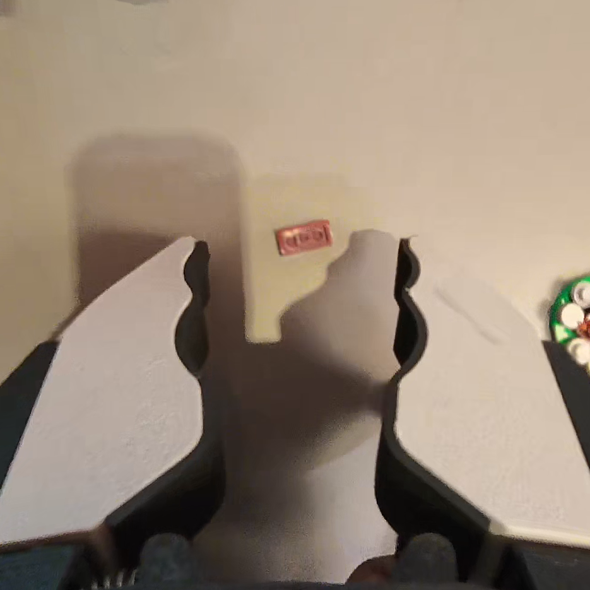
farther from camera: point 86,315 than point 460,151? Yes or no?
No

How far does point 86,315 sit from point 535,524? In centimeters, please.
8.2 cm

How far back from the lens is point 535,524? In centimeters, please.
6.3 cm

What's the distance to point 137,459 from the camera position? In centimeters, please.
7.2 cm

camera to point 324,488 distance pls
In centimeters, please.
15.9 cm

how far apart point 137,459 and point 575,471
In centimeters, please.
6.0 cm

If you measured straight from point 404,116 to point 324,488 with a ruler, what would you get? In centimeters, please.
11.9 cm

